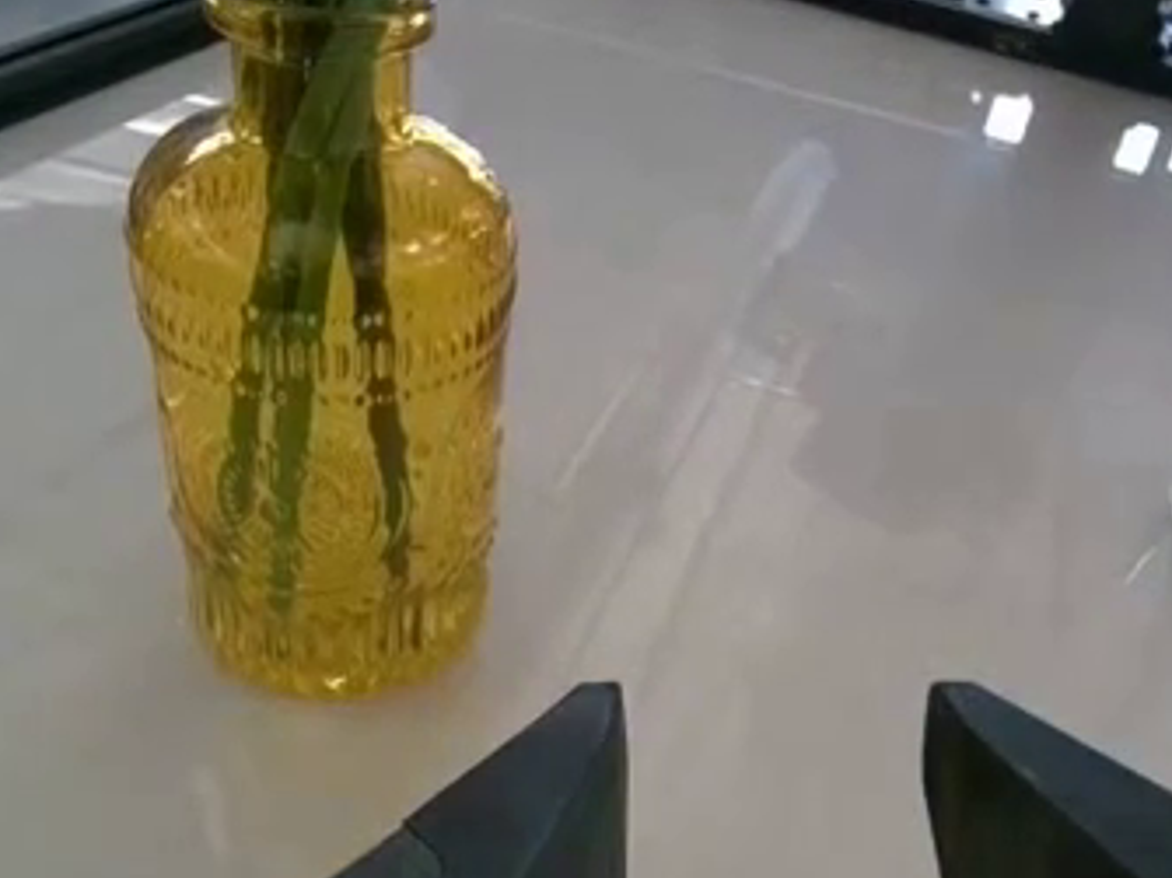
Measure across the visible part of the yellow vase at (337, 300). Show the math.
Actual span ≈ 6.2 cm
Edges: (138, 300), (509, 300)
Span in pixels = 509 − 138 = 371 px
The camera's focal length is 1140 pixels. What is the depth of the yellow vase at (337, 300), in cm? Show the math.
Distance from the camera = focal length × actual span / span in pixels = 1140 × 6.2 / 371 = 19.1 cm
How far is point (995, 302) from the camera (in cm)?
41.3
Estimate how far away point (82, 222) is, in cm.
35.8
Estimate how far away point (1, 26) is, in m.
2.397
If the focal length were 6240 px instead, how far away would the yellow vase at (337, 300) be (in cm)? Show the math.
Distance from the camera = focal length × actual span / span in pixels = 6240 × 6.2 / 371 = 104.3 cm
